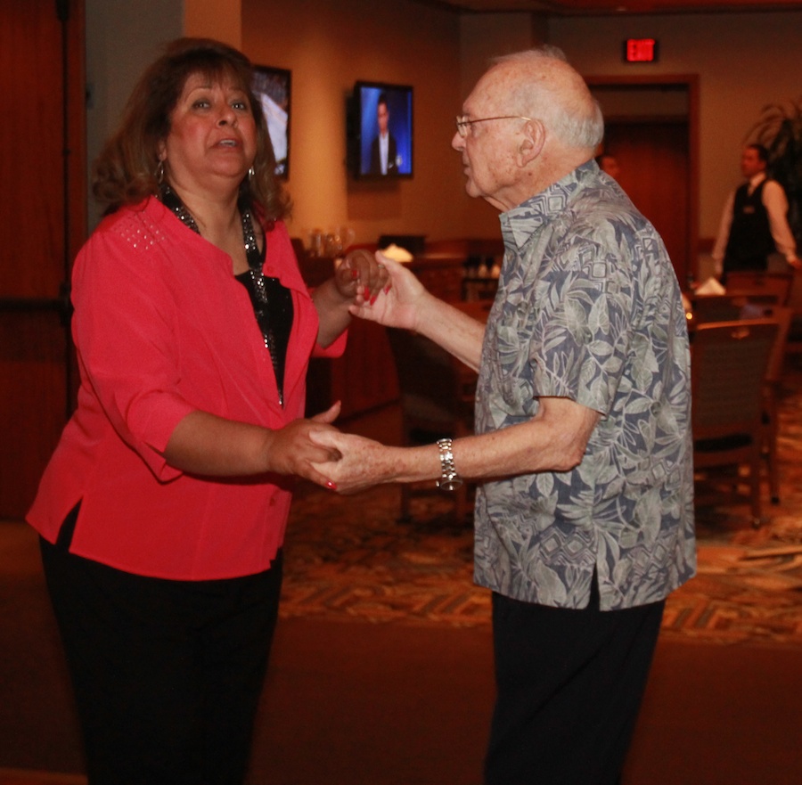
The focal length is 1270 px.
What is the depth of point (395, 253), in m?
10.133
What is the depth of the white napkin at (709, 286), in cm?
831.2
